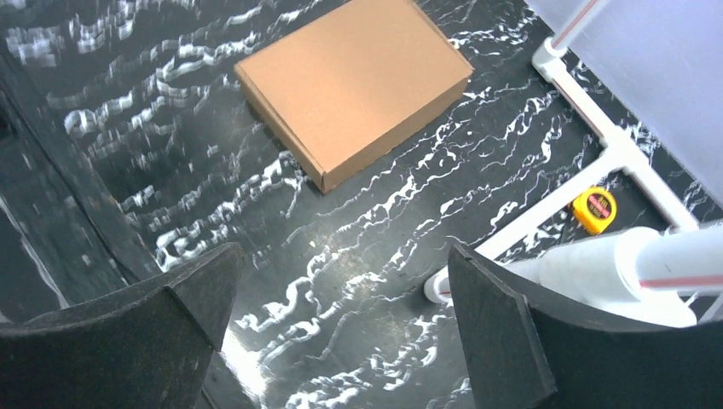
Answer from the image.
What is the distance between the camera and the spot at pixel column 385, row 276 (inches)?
18.6
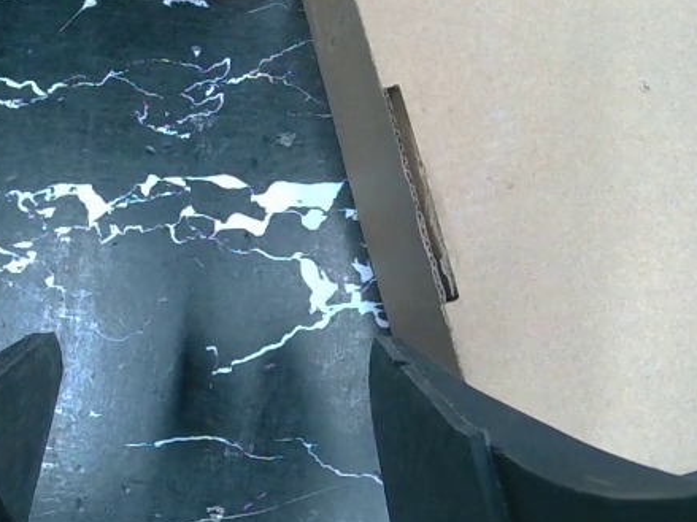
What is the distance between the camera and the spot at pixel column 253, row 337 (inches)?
9.4
